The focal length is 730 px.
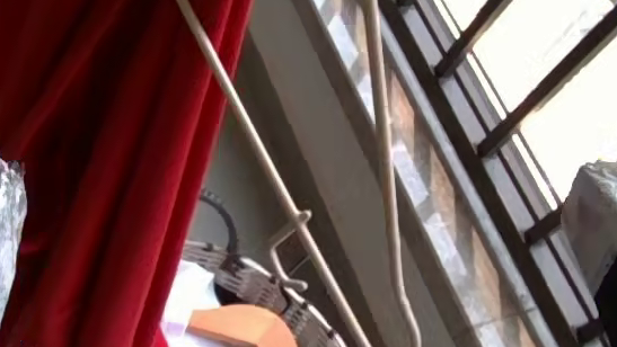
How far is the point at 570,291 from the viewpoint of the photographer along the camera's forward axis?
866 millimetres

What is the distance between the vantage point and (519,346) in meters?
0.861

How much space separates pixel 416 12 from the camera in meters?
1.064

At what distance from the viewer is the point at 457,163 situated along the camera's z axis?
0.976 m

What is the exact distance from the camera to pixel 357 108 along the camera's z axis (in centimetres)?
103.5
